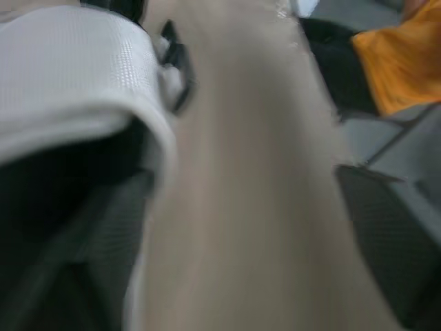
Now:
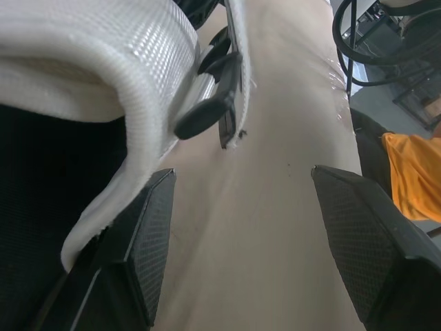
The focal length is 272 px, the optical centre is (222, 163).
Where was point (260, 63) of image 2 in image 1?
[205, 22]
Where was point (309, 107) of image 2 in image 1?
[262, 46]
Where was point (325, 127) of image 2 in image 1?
[282, 59]
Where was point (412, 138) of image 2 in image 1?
[382, 32]
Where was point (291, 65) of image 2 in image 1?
[235, 11]
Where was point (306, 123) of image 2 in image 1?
[263, 62]
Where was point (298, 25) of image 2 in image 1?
out of view
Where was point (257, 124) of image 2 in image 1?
[219, 81]
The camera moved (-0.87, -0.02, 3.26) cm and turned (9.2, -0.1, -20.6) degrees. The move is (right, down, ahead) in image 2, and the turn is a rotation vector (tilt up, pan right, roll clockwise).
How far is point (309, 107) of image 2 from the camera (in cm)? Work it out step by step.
In image 1: (262, 46)
Lens distortion: small
Without the rotation = (262, 46) rotated by (-9.2, 0.1, 20.6) degrees = (290, 114)
Parallax in x = 290 - 309 = -19 px
Pixels from centre = 290 - 222 = 68 px
Depth = (focal length · move right - pixels from centre · move ahead) / parallax = (272 · (-0.87) - 68 · 3.26) / (-19) = (-236.64 - 221.68) / (-19) = -458.32 / (-19) = 24.1 cm
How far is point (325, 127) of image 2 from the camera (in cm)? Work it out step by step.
In image 1: (282, 59)
Lens distortion: small
Without the rotation = (282, 59) rotated by (-9.2, 0.1, 20.6) degrees = (304, 132)
Parallax in x = 304 - 325 = -21 px
Pixels from centre = 304 - 222 = 82 px
Depth = (focal length · move right - pixels from centre · move ahead) / parallax = (272 · (-0.87) - 82 · 3.26) / (-21) = (-236.64 - 267.32) / (-21) = -503.96 / (-21) = 24.0 cm
